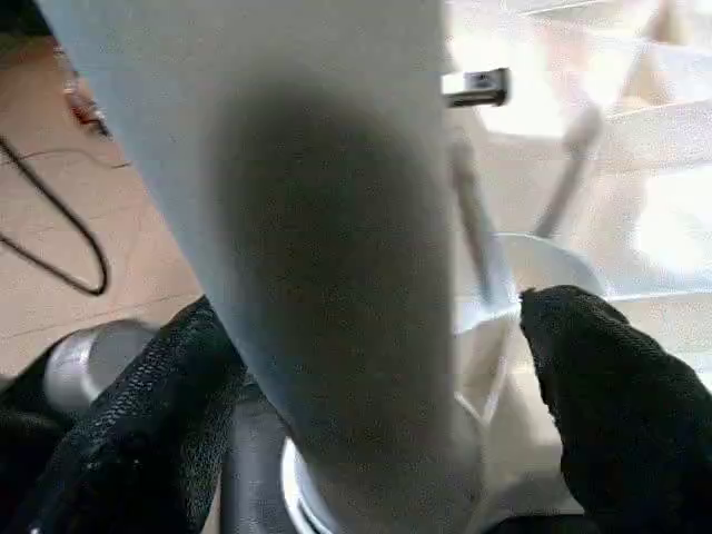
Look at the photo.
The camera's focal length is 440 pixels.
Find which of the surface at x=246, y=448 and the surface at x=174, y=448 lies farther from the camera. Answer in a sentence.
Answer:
Checking the surface at x=246, y=448 against the surface at x=174, y=448, the farther from the camera turns out to be the surface at x=246, y=448.
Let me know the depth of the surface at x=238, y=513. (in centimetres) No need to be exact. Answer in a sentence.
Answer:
The image puts the surface at x=238, y=513 at a depth of 18 cm.
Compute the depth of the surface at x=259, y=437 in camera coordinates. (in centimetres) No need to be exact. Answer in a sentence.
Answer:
In camera coordinates, the surface at x=259, y=437 has a depth of 20 cm.
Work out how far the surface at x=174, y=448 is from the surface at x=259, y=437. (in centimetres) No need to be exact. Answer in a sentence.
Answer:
As the crow flies, the surface at x=174, y=448 to the surface at x=259, y=437 is 14 cm.
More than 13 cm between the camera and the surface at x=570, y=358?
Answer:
No
